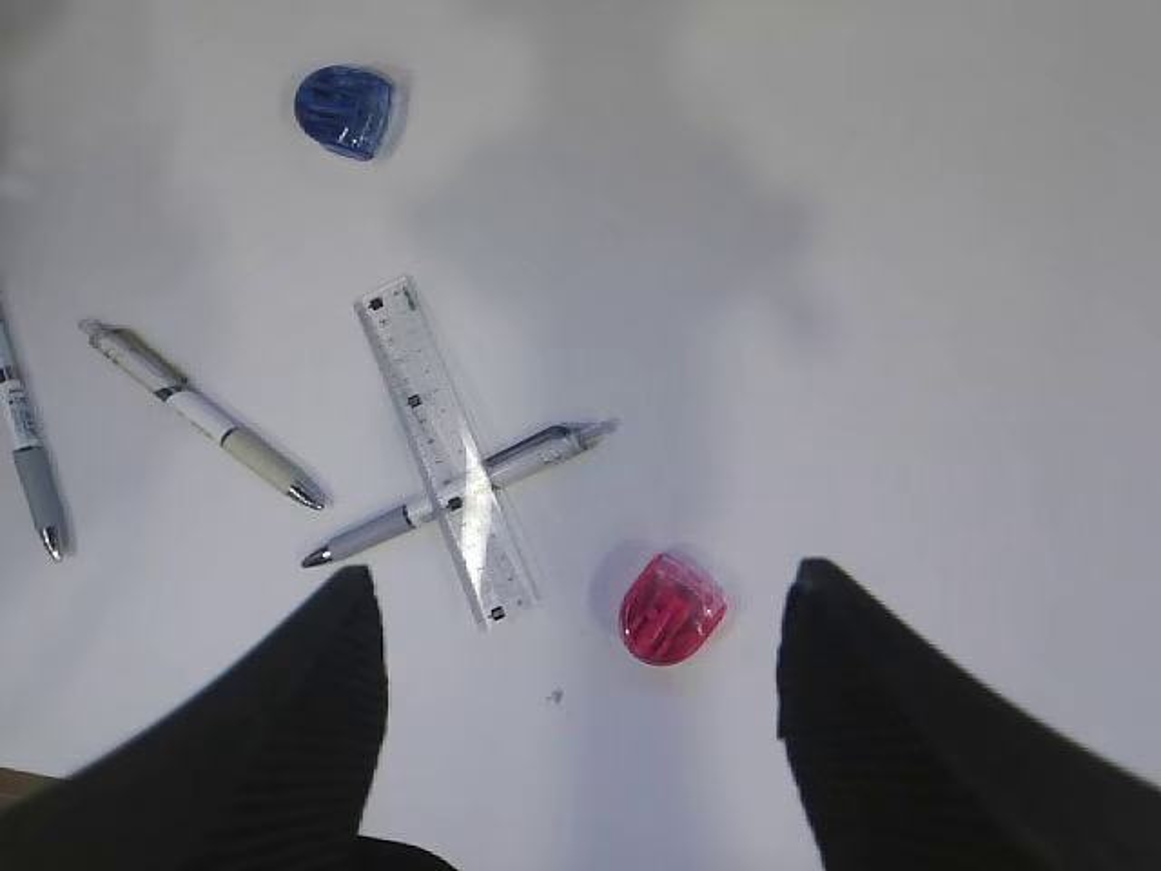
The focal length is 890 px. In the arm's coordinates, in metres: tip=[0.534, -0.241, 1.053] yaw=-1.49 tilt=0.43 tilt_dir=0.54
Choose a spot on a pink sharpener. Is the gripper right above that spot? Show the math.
Pink sharpener: at (672, 608)
Going straight down, the gripper lands at: (686, 436)
Error right in the picture: about -0.005 m
Error up in the picture: about -0.069 m
Picture right, in the arm's axes = (cos(yaw), sin(yaw)) = (cos(-1.49), sin(-1.49)) = (0.081, -0.997)
Picture up, in the arm's axes = (-sin(yaw), cos(yaw)) = (0.997, 0.081)
Move = error right * picture right + error up * picture up = -0.005 * (0.081, -0.997) + (-0.069) * (0.997, 0.081) = (-0.069, -0.001) m
New position = tip + move = (0.534, -0.241) + (-0.069, -0.001) = (0.465, -0.242) m
Distance to move = sqrt((-0.069)^2 + (-0.001)^2) = 0.069 m
Lined up (within 0.02 m)? 0.069 >= 0.02, so no
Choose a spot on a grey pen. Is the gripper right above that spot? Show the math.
Grey pen: at (387, 527)
Going straight down, the gripper lands at: (686, 436)
Error right in the picture: about -0.130 m
Error up in the picture: about -0.041 m
Picture right, in the arm's axes = (cos(yaw), sin(yaw)) = (cos(-1.49), sin(-1.49)) = (0.081, -0.997)
Picture up, in the arm's axes = (-sin(yaw), cos(yaw)) = (0.997, 0.081)
Move = error right * picture right + error up * picture up = -0.130 * (0.081, -0.997) + (-0.041) * (0.997, 0.081) = (-0.051, 0.126) m
New position = tip + move = (0.534, -0.241) + (-0.051, 0.126) = (0.483, -0.115) m
Distance to move = sqrt((-0.051)^2 + 0.126^2) = 0.136 m
Lined up (within 0.02 m)? 0.136 >= 0.02, so no
